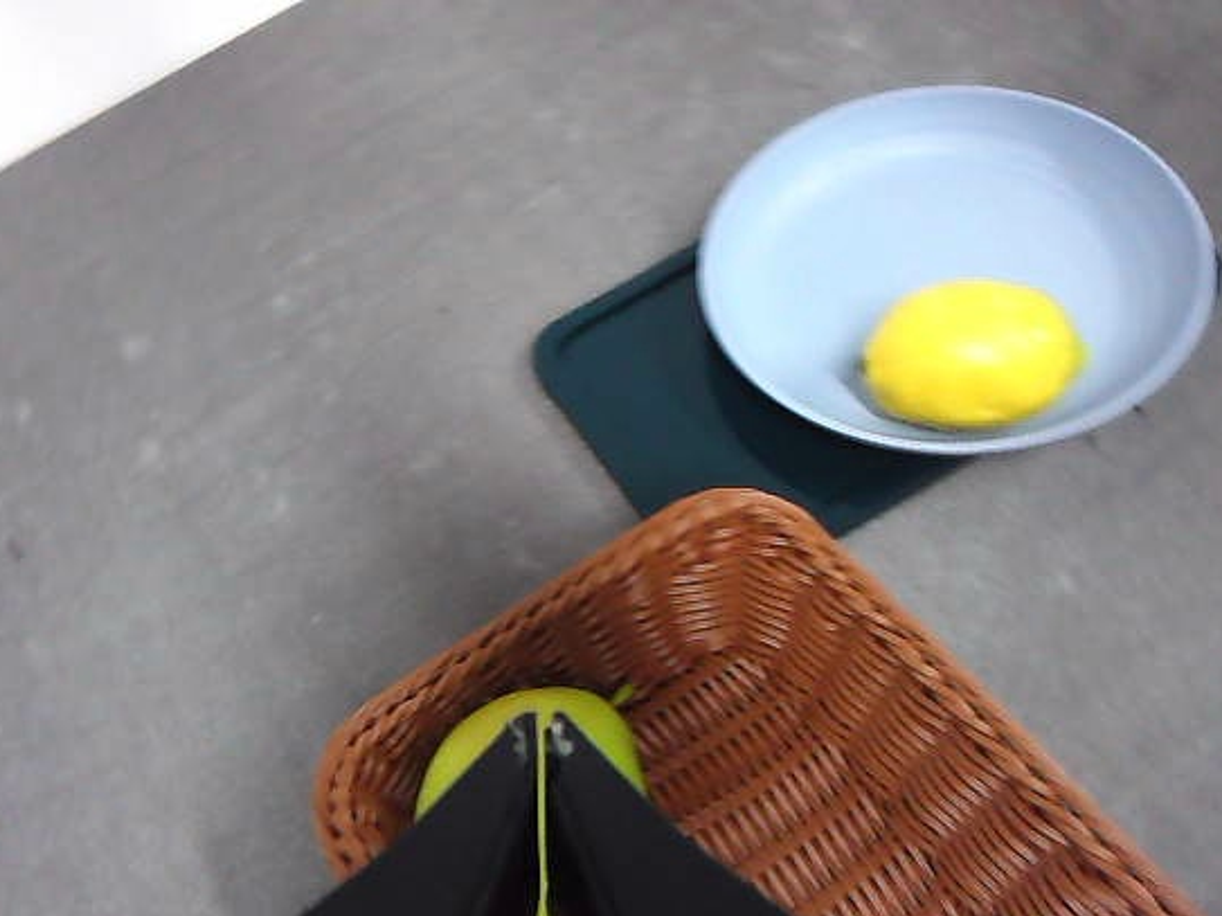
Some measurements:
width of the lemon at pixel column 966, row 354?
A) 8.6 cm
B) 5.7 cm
B)
